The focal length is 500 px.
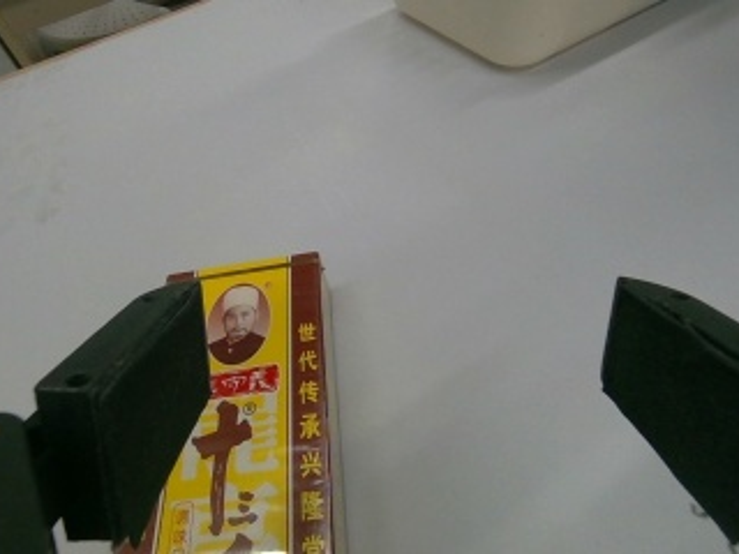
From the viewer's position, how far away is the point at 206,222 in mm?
237

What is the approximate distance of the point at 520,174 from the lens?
0.233m

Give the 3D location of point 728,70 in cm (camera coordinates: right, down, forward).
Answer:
(18.7, -10.8, 26.5)

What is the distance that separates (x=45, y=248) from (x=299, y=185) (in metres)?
0.128

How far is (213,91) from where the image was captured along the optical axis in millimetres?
311

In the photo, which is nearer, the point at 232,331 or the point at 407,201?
the point at 232,331

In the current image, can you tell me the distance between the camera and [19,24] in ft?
3.654

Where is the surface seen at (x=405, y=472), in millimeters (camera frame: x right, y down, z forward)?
(11, 61, 156)

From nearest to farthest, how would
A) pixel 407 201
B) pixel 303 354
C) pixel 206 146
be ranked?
pixel 303 354 → pixel 407 201 → pixel 206 146

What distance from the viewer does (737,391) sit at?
68 mm

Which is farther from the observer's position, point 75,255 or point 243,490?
point 75,255

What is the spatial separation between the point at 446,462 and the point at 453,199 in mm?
118

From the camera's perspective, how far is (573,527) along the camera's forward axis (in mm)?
142

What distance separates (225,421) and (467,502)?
0.249ft

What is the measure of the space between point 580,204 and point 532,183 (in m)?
0.023

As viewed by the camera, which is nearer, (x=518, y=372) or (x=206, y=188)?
(x=518, y=372)

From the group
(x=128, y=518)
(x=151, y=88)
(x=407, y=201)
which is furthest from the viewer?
(x=151, y=88)

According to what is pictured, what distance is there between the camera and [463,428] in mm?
163

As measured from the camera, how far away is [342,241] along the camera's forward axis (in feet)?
0.721

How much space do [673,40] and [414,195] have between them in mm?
188

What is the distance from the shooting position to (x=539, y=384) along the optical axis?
16.9 cm

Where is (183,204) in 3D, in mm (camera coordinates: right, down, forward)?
(-93, -36, 247)

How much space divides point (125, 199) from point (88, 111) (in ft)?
0.336
